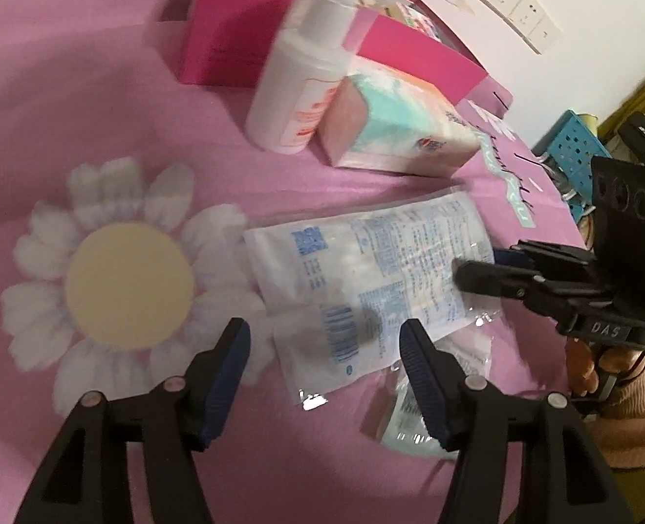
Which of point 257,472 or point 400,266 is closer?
point 257,472

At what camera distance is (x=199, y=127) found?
16.2 cm

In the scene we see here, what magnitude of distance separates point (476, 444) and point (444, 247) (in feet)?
0.401

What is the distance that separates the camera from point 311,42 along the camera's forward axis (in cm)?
12.0

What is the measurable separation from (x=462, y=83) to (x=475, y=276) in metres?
0.222

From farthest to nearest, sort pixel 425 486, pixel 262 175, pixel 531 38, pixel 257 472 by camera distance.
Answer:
pixel 531 38 → pixel 262 175 → pixel 425 486 → pixel 257 472

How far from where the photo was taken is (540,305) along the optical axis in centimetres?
13.1

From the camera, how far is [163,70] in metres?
0.173

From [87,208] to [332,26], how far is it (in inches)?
5.85

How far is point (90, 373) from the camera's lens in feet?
0.284

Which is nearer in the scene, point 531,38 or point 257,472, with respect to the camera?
point 257,472

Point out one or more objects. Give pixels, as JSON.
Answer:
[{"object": "desk", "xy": [43, 89]}, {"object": "clear printed sachet", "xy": [375, 265]}]

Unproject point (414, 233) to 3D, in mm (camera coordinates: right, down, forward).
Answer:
(48, -15, 152)

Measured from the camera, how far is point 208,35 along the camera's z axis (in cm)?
14.5

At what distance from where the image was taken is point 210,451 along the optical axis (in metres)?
0.095

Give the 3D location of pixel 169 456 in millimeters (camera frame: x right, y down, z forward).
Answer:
(-33, 43, 49)

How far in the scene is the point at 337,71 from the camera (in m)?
0.136

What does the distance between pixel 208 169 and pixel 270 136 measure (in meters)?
0.043
